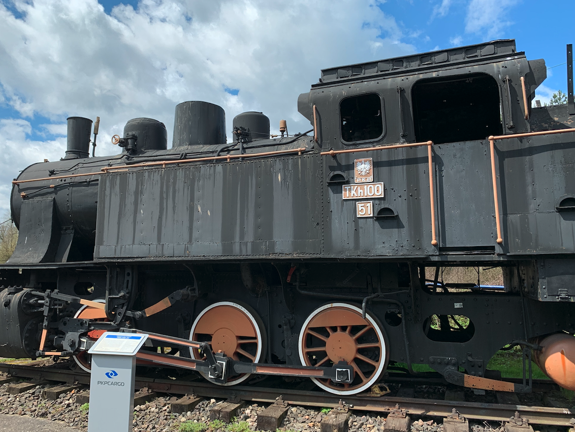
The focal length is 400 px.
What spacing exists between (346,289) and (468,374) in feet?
5.54

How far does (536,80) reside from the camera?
441cm

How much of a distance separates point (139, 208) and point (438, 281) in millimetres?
4333

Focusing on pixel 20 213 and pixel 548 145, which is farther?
pixel 20 213

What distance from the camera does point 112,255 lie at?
5.64m

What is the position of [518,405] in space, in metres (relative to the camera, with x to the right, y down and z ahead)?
(2.69, 2.19, 4.66)

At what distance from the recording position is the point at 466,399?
5.14 metres

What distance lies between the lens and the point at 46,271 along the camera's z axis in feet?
22.1

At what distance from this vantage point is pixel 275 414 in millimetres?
4554

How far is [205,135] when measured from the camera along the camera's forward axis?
7.16 m

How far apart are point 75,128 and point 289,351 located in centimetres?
635

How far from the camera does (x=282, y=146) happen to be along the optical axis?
584 centimetres

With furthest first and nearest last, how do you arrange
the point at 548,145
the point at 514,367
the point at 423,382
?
1. the point at 514,367
2. the point at 423,382
3. the point at 548,145

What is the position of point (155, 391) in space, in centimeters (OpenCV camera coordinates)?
(-186, 246, 560)

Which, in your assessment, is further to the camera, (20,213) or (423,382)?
(20,213)

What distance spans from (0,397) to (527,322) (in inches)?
281

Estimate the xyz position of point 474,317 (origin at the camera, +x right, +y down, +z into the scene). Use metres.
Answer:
(2.18, 1.18, 4.67)

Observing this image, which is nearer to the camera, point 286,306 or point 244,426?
point 244,426

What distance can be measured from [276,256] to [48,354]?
385 cm

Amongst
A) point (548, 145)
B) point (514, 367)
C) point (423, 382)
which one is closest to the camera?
point (548, 145)

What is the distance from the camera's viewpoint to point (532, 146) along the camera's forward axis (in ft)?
13.4

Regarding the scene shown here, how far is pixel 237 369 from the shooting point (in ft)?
17.0

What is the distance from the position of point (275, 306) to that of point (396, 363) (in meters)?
2.20
